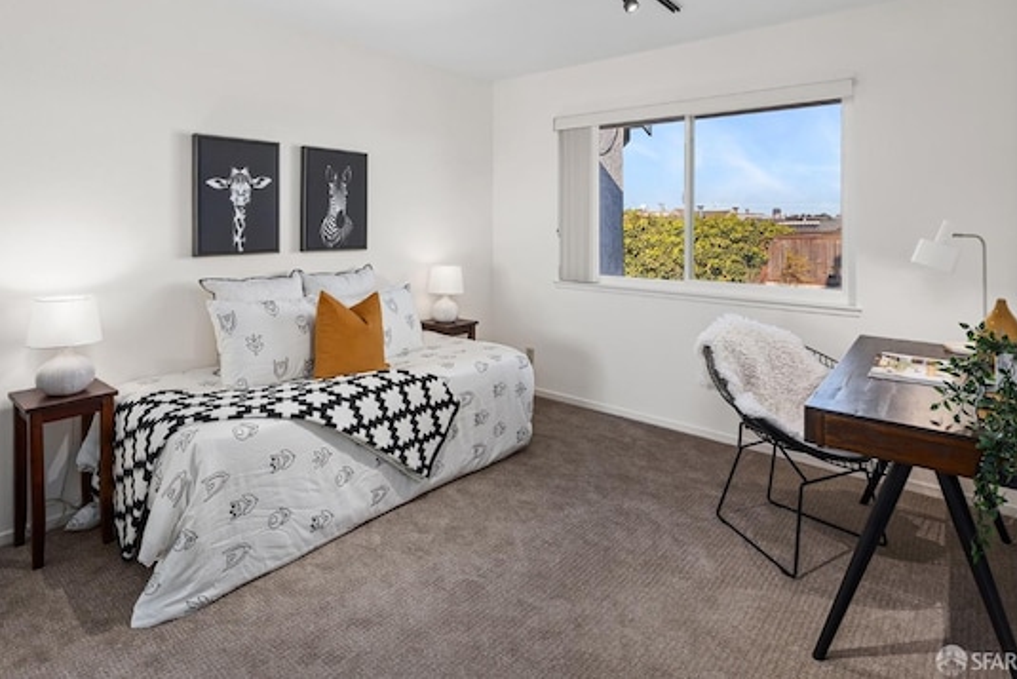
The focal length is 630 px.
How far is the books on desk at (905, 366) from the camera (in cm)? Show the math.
Edges: (871, 367), (953, 379)
Actual size ≈ 30.2 cm
Size in the image = √((953 − 871)² + (379 − 367)²) = 83 px
Distance = focal length × actual size / size in the image = 630 × 30.2 / 83 = 229.2 cm
